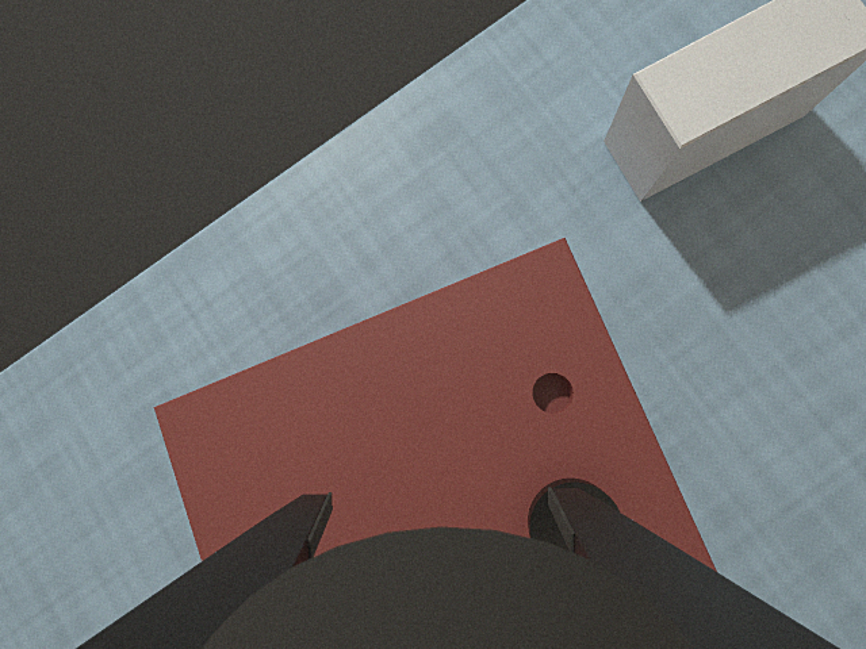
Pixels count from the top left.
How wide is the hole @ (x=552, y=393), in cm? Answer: roughly 1.2 centimetres
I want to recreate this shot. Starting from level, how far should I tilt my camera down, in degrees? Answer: roughly 81°
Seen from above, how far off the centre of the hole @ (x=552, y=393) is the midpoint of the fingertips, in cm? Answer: roughly 4.0 centimetres
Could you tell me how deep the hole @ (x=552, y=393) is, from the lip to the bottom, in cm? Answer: roughly 0.7 centimetres
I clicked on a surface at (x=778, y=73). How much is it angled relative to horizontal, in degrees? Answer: roughly 0°
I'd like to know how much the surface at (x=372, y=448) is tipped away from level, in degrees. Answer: roughly 0°
